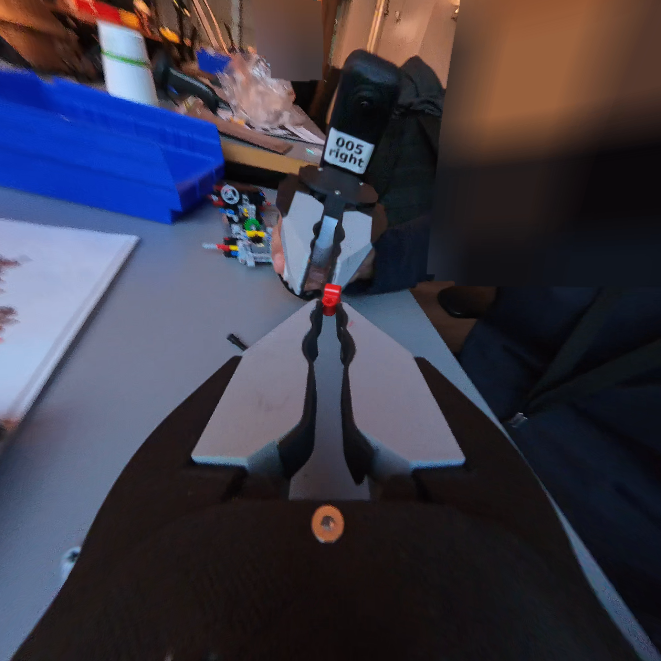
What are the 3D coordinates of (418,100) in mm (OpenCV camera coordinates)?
(332, -872, 1049)

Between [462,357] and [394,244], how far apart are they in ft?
0.58

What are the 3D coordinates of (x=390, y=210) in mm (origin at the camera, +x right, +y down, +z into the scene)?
(253, -507, 1169)

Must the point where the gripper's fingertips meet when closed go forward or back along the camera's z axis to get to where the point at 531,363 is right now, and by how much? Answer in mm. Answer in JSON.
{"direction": "forward", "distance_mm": 141}

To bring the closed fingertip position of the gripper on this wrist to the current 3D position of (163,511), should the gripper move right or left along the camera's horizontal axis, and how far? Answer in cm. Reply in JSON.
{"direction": "left", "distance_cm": 3.3}

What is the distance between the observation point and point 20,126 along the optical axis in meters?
0.31

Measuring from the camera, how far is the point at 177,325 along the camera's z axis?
260 millimetres

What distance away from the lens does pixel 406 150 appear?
3.572 feet

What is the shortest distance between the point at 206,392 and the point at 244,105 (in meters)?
0.92

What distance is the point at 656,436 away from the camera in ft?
0.66

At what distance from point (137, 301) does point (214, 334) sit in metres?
0.09

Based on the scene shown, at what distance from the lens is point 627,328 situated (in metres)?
0.23

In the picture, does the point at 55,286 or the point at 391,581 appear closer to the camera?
the point at 391,581

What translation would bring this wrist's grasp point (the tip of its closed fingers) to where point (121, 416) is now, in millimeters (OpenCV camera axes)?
(-142, 74, 36)

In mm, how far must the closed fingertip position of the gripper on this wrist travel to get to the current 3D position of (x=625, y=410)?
253

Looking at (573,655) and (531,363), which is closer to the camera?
(573,655)

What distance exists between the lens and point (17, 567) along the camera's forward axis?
0.423 ft

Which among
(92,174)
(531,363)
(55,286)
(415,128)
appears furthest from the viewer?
(415,128)

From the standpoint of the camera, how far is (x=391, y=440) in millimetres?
68

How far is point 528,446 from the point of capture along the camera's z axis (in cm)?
26.6

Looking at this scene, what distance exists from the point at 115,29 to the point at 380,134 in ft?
1.88

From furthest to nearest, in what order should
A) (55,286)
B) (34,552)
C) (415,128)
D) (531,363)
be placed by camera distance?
(415,128) > (531,363) > (55,286) > (34,552)

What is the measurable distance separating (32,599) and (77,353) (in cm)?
15.1

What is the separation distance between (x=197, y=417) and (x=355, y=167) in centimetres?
25.8

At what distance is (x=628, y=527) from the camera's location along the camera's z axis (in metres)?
0.21

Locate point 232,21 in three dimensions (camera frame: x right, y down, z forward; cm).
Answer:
(-172.5, -545.4, 490.0)

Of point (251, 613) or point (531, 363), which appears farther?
point (531, 363)
